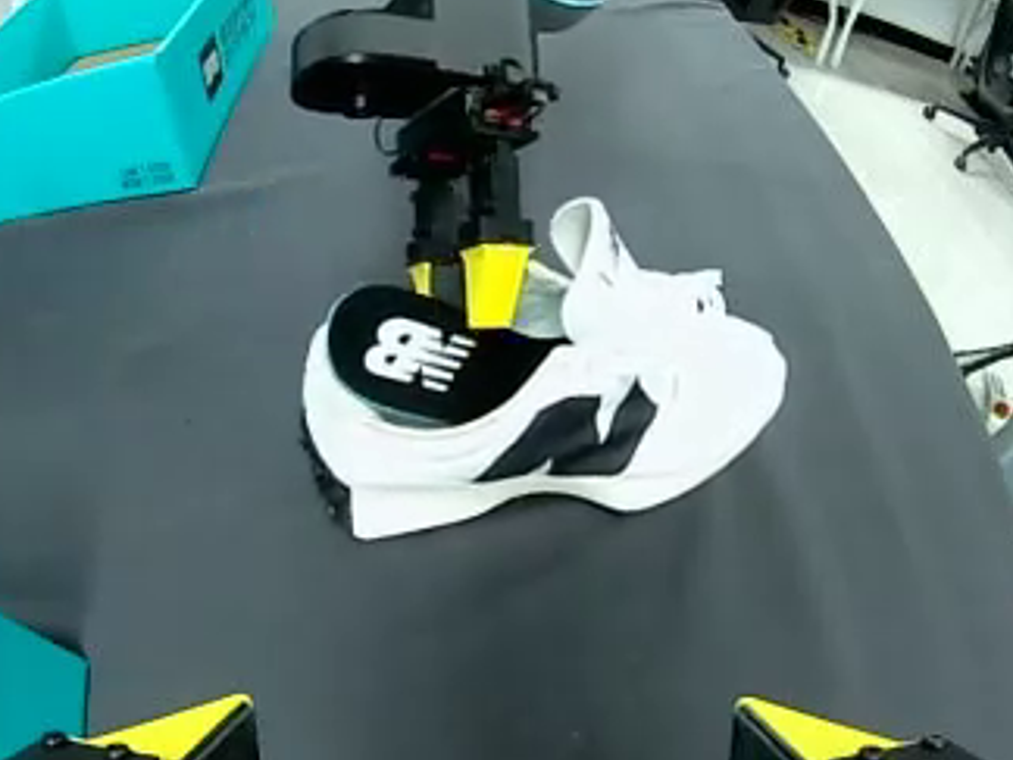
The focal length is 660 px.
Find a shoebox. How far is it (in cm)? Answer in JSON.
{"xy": [98, 98], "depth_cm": 39.7}
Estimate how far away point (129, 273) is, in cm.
45.0
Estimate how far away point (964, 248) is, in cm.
180.0
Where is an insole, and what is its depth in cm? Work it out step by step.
Location: (411, 351)
Edges: (328, 326), (518, 389)
Span in pixels = sqrt((518 - 328)^2 + (389 - 326)^2) = 200 px
Real span: about 9.5 cm
Depth = focal length * real span / span in pixels = 660 * 9.5 / 200 = 31.4 cm
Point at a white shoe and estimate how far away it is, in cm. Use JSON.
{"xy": [436, 420], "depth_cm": 30.3}
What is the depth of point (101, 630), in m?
0.321
